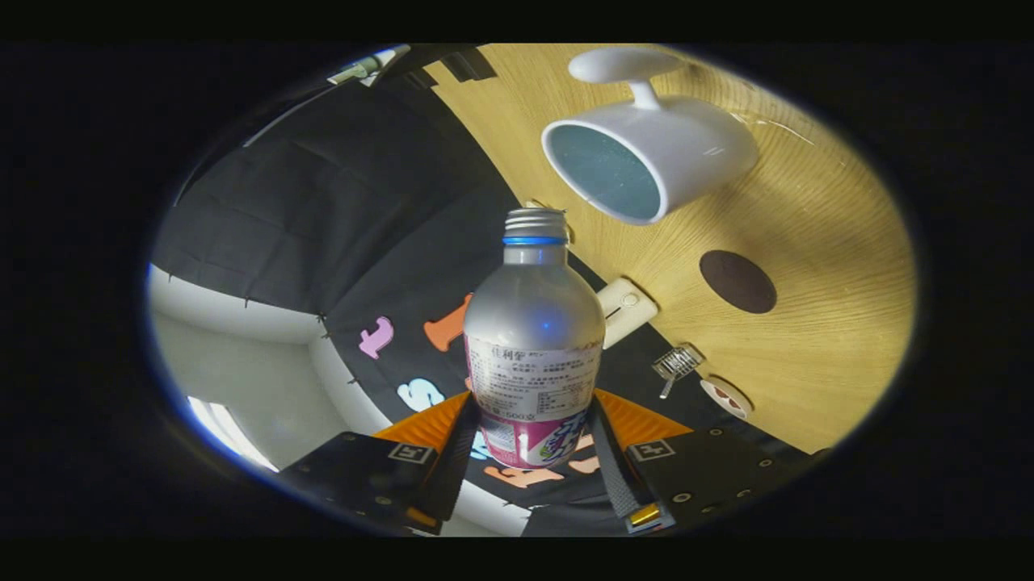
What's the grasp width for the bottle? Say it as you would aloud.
six centimetres
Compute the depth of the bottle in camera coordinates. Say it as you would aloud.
nine centimetres
